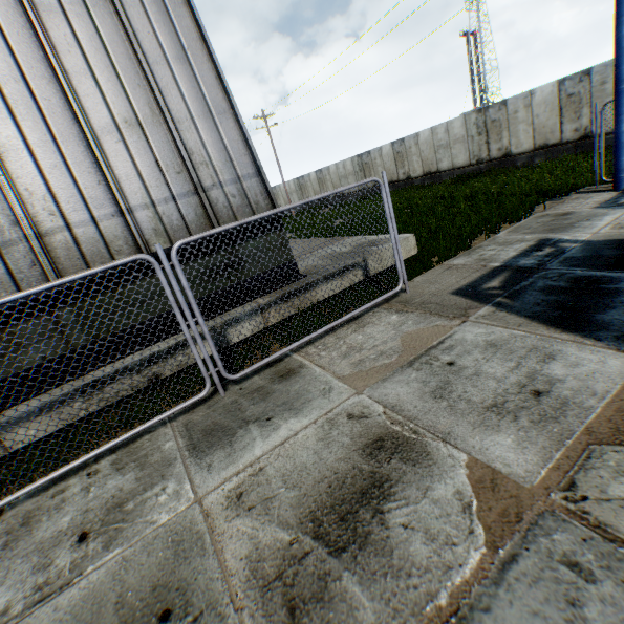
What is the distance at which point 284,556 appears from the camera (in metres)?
2.43

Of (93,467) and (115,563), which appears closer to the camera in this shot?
(115,563)

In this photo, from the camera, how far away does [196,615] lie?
2.24 m

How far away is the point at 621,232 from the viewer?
6112 millimetres

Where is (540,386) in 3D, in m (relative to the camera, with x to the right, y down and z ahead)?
(2.17, 0.70, 3.23)

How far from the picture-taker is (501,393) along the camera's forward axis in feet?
10.8

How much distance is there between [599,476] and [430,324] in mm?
2793

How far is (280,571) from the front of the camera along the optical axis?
2.35m

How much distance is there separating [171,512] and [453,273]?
19.5 ft

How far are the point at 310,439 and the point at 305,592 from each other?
135 centimetres

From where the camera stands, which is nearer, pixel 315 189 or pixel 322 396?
pixel 322 396

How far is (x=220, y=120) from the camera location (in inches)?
272

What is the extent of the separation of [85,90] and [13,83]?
3.35 feet

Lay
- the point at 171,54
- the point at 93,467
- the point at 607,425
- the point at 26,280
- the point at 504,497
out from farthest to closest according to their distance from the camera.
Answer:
the point at 171,54
the point at 26,280
the point at 93,467
the point at 607,425
the point at 504,497

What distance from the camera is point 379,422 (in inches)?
134

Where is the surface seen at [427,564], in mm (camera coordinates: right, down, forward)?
(717, 1571, 2137)

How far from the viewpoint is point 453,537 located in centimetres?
224

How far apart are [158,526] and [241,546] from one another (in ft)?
2.97

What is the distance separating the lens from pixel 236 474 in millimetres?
3295

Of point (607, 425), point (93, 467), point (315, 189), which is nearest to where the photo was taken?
point (607, 425)

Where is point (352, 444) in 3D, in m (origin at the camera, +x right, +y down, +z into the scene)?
(0.39, 1.25, 3.23)

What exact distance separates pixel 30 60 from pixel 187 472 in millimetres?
7166

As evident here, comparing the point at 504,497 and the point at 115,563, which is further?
the point at 115,563
